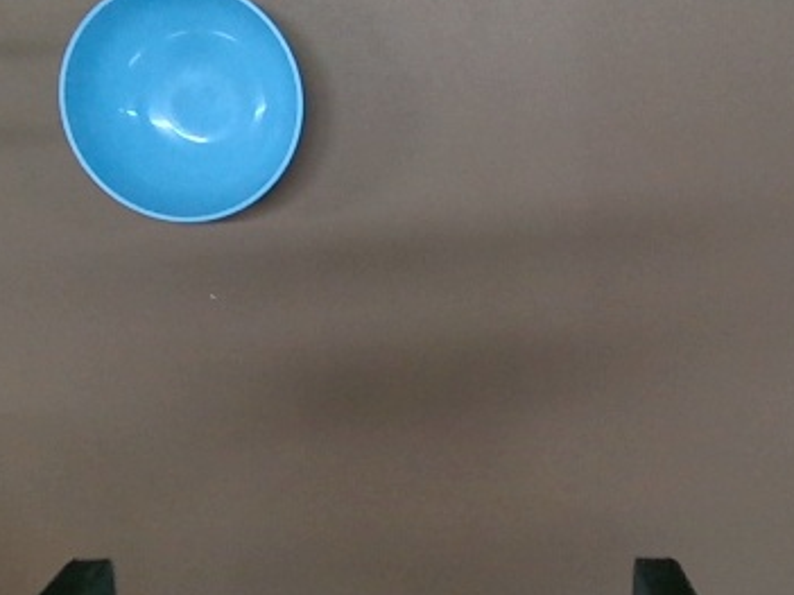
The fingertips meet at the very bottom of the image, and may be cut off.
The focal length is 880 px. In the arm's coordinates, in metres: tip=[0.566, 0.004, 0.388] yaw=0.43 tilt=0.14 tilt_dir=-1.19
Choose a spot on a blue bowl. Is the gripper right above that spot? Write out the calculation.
Blue bowl: at (182, 96)
Going straight down, the gripper lands at: (419, 203)
Offset right in the picture ~ -0.140 m
Offset up in the picture ~ 0.070 m
Picture right, in the arm's axes = (cos(yaw), sin(yaw)) = (cos(0.43), sin(0.43)) = (0.909, 0.417)
Picture up, in the arm's axes = (-sin(yaw), cos(yaw)) = (-0.417, 0.909)
Move = offset right * picture right + offset up * picture up = -0.140 * (0.909, 0.417) + 0.070 * (-0.417, 0.909) = (-0.156, 0.005) m
Target = tip + move = (0.566, 0.004) + (-0.156, 0.005) = (0.410, 0.009) m
Length of the move = sqrt((-0.156)**2 + 0.005**2) = 0.156 m
Lined up (within 0.02 m)? 0.156 >= 0.02, so no
